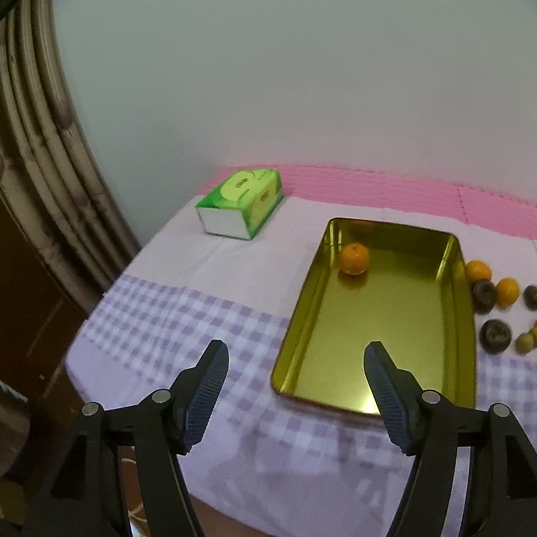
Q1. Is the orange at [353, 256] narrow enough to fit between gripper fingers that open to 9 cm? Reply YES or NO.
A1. YES.

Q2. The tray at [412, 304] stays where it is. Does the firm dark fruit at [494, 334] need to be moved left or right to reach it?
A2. Left.

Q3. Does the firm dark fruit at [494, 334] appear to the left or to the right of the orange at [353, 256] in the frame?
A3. Right.

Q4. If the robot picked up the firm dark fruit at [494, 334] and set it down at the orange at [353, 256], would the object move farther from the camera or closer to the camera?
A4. Farther.

